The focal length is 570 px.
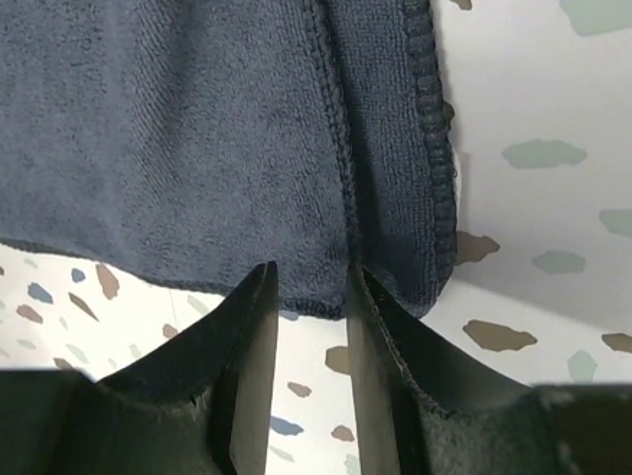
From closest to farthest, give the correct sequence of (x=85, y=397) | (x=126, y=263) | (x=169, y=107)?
1. (x=85, y=397)
2. (x=169, y=107)
3. (x=126, y=263)

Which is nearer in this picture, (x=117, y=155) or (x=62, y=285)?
(x=117, y=155)

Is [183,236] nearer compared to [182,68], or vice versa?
[182,68]

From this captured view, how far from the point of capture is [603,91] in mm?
110

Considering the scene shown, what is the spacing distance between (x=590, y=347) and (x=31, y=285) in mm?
244

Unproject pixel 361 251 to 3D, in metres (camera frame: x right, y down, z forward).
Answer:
(0.012, 0.004, 0.154)

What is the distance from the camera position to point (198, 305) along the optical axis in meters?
0.22

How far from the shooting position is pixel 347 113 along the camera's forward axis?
0.442 feet

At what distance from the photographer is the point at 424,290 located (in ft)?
0.50

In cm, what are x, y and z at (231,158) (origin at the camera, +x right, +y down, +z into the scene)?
(-2.3, -2.2, 15.7)

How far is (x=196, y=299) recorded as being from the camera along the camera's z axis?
0.704 ft

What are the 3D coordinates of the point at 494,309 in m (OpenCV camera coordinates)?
(0.048, 0.019, 0.153)

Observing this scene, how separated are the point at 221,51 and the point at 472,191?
0.231ft

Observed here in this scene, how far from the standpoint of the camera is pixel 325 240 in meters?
0.16

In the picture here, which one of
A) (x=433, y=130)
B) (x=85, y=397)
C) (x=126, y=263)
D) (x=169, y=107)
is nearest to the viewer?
(x=85, y=397)

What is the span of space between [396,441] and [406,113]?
82mm

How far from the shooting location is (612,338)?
141 millimetres

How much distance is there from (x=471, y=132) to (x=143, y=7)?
0.272 ft

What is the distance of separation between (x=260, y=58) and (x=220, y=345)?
0.07 metres

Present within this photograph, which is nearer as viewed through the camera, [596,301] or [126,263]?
[596,301]

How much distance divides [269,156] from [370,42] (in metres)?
0.04

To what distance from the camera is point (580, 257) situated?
133mm

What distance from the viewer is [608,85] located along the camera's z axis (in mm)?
109
